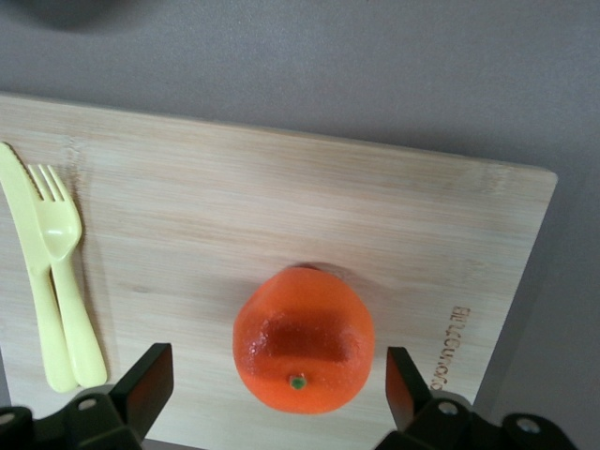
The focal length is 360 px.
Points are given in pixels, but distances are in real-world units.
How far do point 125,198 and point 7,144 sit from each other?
2.80 inches

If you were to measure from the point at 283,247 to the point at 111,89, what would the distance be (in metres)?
0.132

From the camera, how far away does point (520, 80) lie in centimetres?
18.5

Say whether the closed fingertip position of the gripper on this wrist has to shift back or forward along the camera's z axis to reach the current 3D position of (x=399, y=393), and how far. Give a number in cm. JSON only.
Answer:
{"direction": "back", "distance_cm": 3.5}

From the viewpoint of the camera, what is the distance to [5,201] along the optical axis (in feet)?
0.716

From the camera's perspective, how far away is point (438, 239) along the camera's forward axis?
0.661 ft

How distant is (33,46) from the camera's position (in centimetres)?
19.9

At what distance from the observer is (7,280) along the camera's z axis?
23.8cm

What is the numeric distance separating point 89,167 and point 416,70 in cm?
18.8

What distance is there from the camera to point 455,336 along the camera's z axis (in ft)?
0.725

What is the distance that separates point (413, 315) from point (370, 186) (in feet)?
0.277

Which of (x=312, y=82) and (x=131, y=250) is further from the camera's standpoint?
(x=131, y=250)

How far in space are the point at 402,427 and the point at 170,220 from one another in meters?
0.160

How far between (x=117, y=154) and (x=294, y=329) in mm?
137

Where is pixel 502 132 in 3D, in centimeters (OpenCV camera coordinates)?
(10.7, -5.2, 19.3)

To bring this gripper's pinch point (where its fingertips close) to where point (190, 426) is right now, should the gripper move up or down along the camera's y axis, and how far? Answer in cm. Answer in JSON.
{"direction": "down", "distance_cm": 8.4}

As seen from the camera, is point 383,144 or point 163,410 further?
point 163,410

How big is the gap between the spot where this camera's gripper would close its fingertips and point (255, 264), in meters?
0.069

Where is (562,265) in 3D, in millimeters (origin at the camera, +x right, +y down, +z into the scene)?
(155, 22, 215)

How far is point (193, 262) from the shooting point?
22.0 centimetres

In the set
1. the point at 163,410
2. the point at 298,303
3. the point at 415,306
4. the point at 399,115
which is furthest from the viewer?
the point at 163,410

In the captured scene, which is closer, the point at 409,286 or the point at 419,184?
the point at 419,184

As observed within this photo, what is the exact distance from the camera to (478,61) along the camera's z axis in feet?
0.603

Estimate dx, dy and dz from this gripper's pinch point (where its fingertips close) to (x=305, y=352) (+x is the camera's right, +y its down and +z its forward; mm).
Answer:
(11, -5, 6)

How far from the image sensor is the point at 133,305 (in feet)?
0.769

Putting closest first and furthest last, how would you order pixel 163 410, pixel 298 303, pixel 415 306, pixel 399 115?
pixel 298 303
pixel 399 115
pixel 415 306
pixel 163 410

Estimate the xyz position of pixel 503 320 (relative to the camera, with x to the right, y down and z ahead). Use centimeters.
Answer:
(12.0, 5.4, 21.5)
